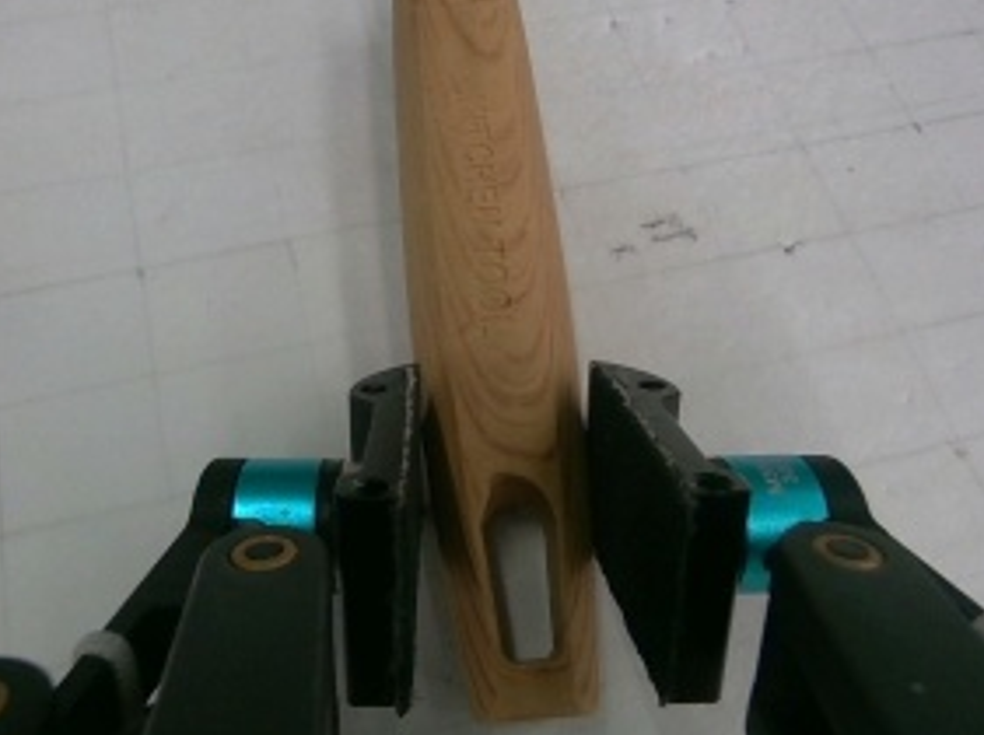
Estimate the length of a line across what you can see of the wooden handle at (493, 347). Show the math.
Actual size ≈ 1.9 cm
Edge pixels: (419, 356), (572, 338)
Size in pixels = sqrt((572 - 419)^2 + (356 - 338)^2) = 154 px
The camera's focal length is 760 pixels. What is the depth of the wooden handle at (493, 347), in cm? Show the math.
Distance from the camera = focal length * actual size / size in pixels = 760 * 1.9 / 154 = 9.4 cm
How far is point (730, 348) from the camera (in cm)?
12.3
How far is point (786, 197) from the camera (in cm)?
13.5
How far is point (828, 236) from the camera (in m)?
0.13
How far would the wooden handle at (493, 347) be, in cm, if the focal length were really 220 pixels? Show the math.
Distance from the camera = focal length * actual size / size in pixels = 220 * 1.9 / 154 = 2.7 cm
